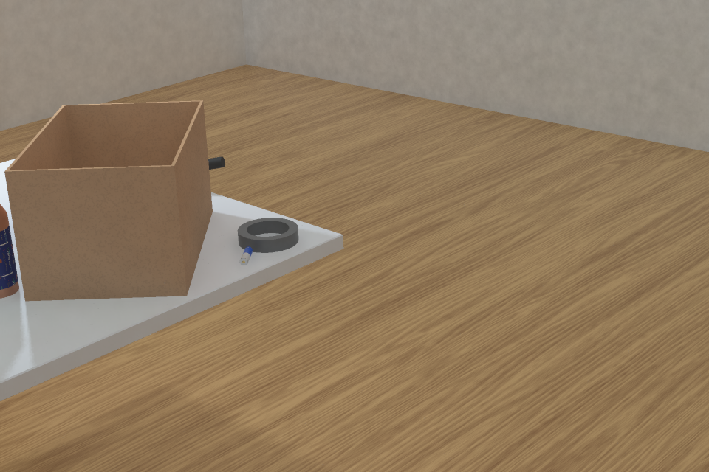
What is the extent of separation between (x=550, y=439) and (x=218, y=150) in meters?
2.740

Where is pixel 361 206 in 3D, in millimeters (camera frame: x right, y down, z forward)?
(28, -119, 4393)

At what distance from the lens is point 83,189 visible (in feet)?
5.584

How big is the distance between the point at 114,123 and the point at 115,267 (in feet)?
1.314

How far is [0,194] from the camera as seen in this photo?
2.254m

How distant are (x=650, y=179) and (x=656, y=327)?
136.3 centimetres

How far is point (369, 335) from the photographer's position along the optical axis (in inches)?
132.14

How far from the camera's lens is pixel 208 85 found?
626.9 cm

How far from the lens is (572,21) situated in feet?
16.857

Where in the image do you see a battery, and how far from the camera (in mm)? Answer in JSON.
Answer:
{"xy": [246, 256], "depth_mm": 1881}

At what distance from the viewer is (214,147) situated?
517.9 centimetres

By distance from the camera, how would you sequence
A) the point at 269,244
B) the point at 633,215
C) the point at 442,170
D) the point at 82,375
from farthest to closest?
the point at 442,170, the point at 633,215, the point at 82,375, the point at 269,244

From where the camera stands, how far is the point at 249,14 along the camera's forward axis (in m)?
6.557

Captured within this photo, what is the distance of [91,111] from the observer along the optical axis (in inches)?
80.38

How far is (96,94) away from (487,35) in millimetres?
2104

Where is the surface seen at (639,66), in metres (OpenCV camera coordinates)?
(1.287, -0.767, 4.980)

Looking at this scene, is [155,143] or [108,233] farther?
[155,143]
